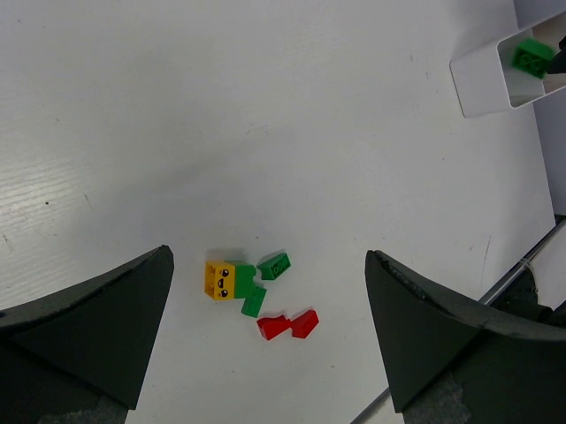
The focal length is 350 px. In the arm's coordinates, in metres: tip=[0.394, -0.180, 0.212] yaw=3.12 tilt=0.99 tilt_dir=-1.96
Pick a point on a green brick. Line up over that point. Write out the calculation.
Green brick: pixel (271, 268)
Spot straight below the gripper: (174, 234)
Gap right in the picture ≈ 0.097 m
Gap up in the picture ≈ -0.037 m
Picture right, in the arm's axes = (cos(yaw), sin(yaw)) = (cos(3.12), sin(3.12)) = (-1.000, 0.022)
Picture up, in the arm's axes = (-sin(yaw), cos(yaw)) = (-0.022, -1.000)
Move = gap right × picture right + gap up × picture up = 0.097 × (-1.000, 0.022) + (-0.037) × (-0.022, -1.000) = (-0.096, 0.039) m
Goal = tip + move = (0.394, -0.180) + (-0.096, 0.039) = (0.298, -0.141) m
Length of the move = √((-0.096)² + 0.039²) = 0.104 m
Lined up before the move (within 0.02 m)? 0.104 ≥ 0.02, so no
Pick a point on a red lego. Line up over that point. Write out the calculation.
Red lego: pixel (303, 324)
Spot straight below the gripper: (174, 234)
Gap right in the picture ≈ 0.137 m
Gap up in the picture ≈ -0.101 m
Picture right, in the arm's axes = (cos(yaw), sin(yaw)) = (cos(3.12), sin(3.12)) = (-1.000, 0.022)
Picture up, in the arm's axes = (-sin(yaw), cos(yaw)) = (-0.022, -1.000)
Move = gap right × picture right + gap up × picture up = 0.137 × (-1.000, 0.022) + (-0.101) × (-0.022, -1.000) = (-0.135, 0.104) m
Goal = tip + move = (0.394, -0.180) + (-0.135, 0.104) = (0.259, -0.076) m
Length of the move = √((-0.135)² + 0.104²) = 0.170 m
Lined up before the move (within 0.02 m)? 0.170 ≥ 0.02, so no
